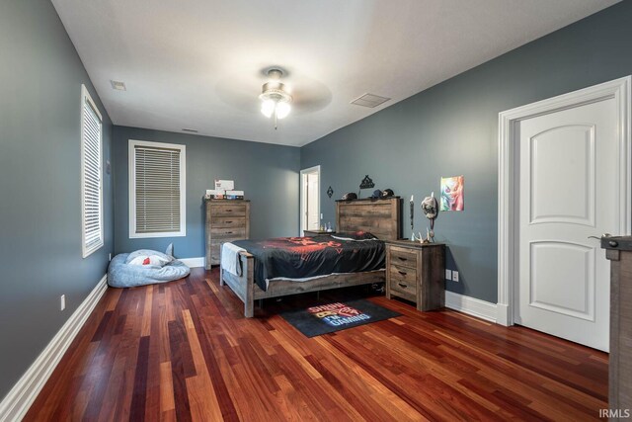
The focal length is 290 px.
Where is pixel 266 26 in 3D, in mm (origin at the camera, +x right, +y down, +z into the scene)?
(-413, -1528, 2363)

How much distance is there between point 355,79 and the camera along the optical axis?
3.34m

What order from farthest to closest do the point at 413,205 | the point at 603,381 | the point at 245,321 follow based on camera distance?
1. the point at 413,205
2. the point at 245,321
3. the point at 603,381

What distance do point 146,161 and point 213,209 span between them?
1.57m

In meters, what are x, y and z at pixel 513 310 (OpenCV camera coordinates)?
(1.96, 0.99, 2.82)

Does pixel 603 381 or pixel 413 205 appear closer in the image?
pixel 603 381

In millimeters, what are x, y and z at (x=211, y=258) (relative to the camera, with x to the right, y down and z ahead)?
(-1969, 896, 5398)

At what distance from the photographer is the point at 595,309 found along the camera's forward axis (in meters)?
2.31

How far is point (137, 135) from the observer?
534cm

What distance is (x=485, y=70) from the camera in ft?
9.81

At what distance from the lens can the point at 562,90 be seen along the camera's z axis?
8.00 ft

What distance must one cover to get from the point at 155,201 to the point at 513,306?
5.86m

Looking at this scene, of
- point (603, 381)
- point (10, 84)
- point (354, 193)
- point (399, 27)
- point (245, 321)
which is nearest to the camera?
point (10, 84)

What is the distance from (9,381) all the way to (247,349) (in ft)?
4.45

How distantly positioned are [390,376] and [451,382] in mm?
388

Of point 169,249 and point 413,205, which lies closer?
point 413,205

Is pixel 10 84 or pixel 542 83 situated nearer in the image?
pixel 10 84

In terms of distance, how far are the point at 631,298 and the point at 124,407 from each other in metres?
2.55

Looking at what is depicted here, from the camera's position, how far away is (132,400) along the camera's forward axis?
5.54ft

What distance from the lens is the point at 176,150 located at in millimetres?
5672

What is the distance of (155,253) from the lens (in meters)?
5.03

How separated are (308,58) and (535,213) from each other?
105 inches

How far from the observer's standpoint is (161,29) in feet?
7.92
